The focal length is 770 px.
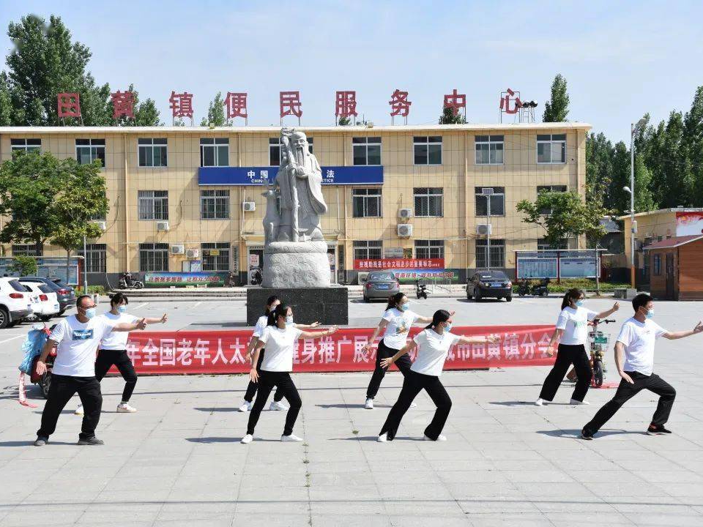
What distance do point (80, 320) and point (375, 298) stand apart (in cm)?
2538

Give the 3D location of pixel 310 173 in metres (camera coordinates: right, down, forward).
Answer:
(-1.00, -2.19, 18.67)

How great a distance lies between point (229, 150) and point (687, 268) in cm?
2537

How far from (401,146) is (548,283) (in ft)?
39.8

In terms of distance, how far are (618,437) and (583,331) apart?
6.71 ft

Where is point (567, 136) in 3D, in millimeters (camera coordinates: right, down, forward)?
(12571, -7409, 45304)

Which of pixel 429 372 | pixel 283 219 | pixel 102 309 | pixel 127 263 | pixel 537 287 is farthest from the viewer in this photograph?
pixel 127 263

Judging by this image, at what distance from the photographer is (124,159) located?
1743 inches

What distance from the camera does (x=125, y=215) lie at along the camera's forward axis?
145 ft

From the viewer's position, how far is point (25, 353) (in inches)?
406

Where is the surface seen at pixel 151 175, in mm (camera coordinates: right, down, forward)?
(-11579, -5121, 44580)

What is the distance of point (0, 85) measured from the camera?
160 feet

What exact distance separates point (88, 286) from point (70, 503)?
38.8 m

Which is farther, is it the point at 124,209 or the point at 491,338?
the point at 124,209

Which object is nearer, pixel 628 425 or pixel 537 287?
pixel 628 425

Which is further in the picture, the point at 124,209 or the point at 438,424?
the point at 124,209

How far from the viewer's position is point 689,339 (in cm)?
1770

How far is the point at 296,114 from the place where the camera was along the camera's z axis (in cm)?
4288

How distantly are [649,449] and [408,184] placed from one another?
37982 mm

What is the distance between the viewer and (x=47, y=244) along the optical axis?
44.1m

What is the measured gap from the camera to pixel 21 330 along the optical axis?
71.1 feet

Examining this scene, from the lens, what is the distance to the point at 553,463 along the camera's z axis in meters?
7.22

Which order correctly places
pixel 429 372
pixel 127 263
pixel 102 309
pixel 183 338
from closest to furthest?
pixel 429 372 → pixel 183 338 → pixel 102 309 → pixel 127 263
